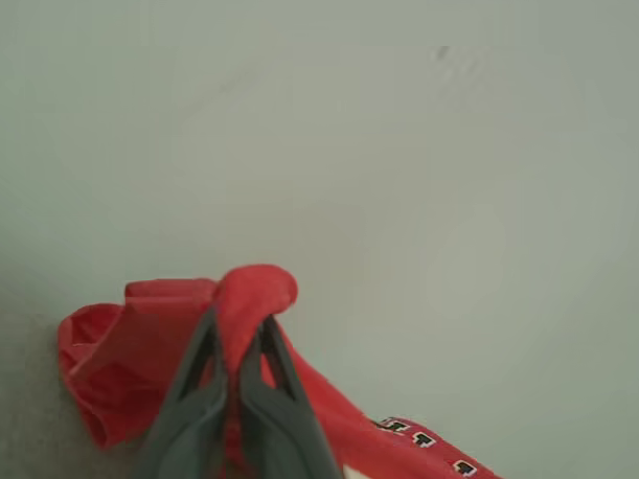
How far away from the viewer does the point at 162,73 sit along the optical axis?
0.305m

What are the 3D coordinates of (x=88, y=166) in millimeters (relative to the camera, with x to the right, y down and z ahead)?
(-151, -48, 318)

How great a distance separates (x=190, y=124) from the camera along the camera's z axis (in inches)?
12.82

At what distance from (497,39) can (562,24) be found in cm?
4.0

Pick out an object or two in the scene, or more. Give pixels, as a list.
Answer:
- garment (142, 351)
- pale wall (393, 69)

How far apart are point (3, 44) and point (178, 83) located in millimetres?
101

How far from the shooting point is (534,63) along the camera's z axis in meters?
0.367

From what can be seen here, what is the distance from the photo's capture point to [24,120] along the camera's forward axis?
0.289m

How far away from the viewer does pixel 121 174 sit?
12.86 inches

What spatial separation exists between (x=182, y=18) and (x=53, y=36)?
2.91 inches

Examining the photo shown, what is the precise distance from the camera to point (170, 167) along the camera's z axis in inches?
13.15

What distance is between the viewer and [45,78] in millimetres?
281

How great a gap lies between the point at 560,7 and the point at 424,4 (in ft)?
0.278

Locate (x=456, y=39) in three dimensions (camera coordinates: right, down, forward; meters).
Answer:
(0.082, -0.124, 0.346)

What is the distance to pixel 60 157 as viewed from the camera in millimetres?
308
